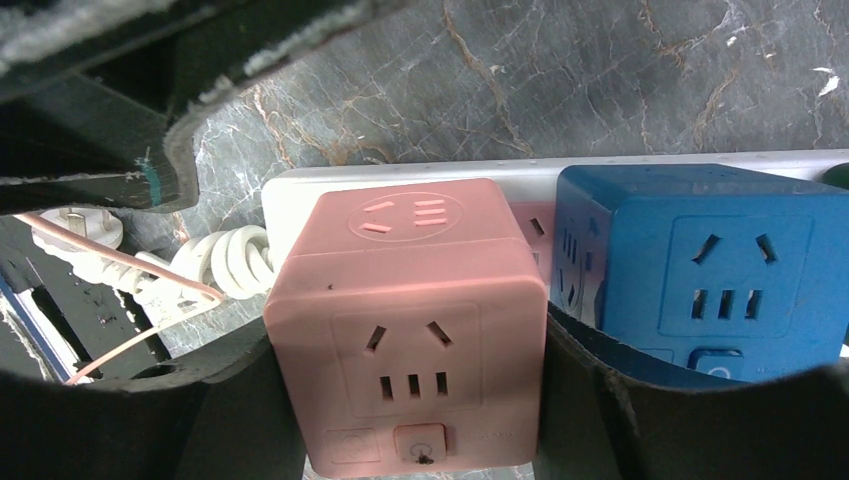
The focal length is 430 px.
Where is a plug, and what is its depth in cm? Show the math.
Position in the image: (404, 315)
Edges: (271, 340), (545, 318)
Size in pixels = sqrt((545 - 271)**2 + (340 - 318)**2) = 275 px
Real size ~ 5.8 cm
Distance = focal length * real size / size in pixels = 430 * 5.8 / 275 = 9.1 cm
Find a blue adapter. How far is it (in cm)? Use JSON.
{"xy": [700, 269], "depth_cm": 10.3}
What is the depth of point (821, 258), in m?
0.100
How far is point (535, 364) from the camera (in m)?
0.096
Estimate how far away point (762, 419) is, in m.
0.042
